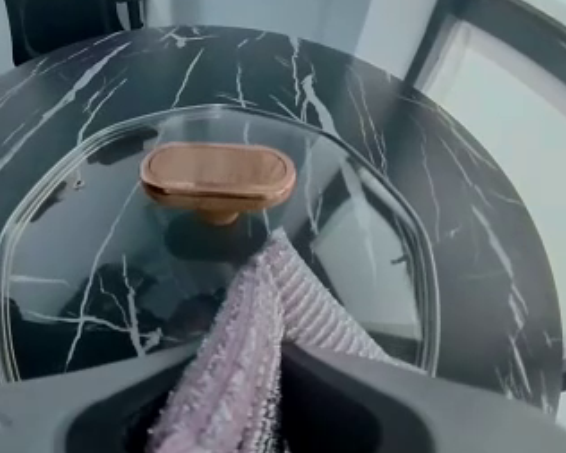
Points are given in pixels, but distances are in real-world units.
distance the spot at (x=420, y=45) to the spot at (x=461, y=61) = 13.0 centimeters
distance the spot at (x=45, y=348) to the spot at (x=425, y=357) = 22.8 centimeters
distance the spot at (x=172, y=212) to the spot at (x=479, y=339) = 24.1 centimeters
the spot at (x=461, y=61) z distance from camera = 57.3 centimeters
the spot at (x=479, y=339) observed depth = 16.9 centimeters
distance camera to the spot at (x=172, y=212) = 18.5 centimeters
